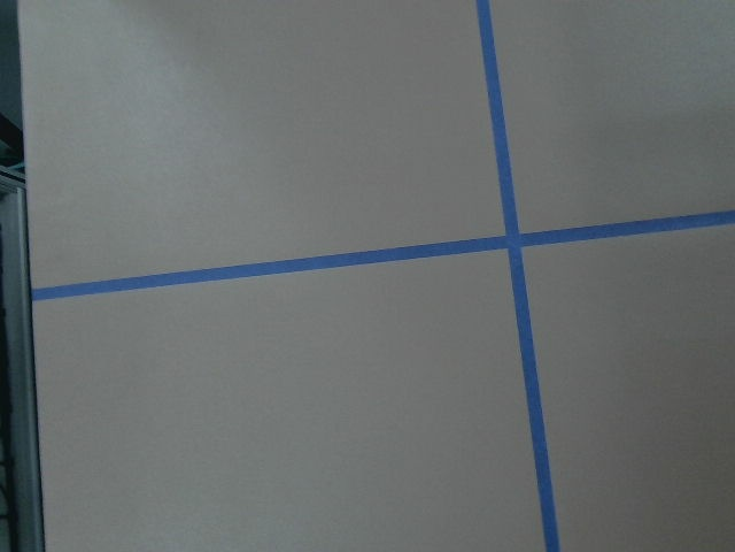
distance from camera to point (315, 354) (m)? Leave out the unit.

0.416

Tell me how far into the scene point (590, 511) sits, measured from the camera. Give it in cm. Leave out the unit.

38.3

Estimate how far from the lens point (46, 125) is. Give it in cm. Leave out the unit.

45.8

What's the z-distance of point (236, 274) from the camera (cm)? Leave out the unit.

42.8

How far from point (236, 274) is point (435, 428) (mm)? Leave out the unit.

197

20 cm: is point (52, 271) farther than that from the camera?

Yep

